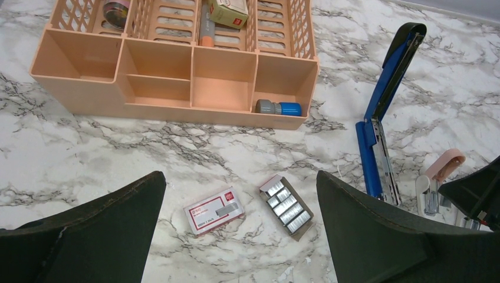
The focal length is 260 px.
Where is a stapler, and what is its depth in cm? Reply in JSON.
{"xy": [382, 188], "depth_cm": 36.9}
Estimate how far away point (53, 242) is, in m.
0.064
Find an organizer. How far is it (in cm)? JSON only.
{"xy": [190, 91], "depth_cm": 34.6}
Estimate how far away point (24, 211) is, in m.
0.293
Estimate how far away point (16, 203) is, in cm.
29.5
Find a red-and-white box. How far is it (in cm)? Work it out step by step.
Position in the image: (219, 209)
Edge pixels: (189, 223), (239, 200)
Apparent size = √((239 - 189)² + (223 - 200)²) = 55 px
True size ≈ 6.6 cm
Depth = focal length × true size / apparent size = 260 × 6.6 / 55 = 31.2 cm
